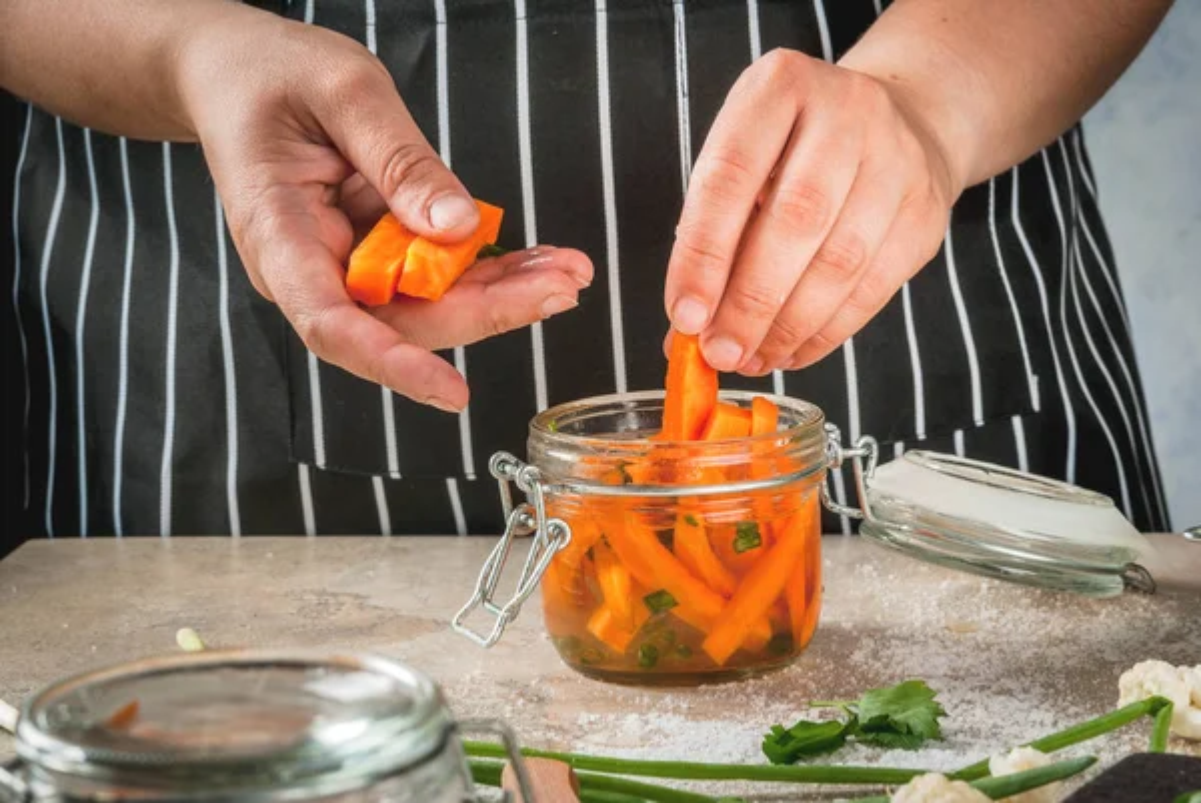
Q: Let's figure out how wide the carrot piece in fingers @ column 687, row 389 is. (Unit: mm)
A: Around 16 mm.
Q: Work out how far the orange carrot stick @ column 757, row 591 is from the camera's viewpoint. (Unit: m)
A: Around 0.865 m.
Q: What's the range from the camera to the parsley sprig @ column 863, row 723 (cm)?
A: Around 83.1 cm.
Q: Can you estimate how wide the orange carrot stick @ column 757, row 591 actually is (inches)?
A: Around 0.5 in.
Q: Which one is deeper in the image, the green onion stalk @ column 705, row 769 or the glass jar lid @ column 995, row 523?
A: The glass jar lid.
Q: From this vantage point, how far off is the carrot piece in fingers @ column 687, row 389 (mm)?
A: Around 896 mm.
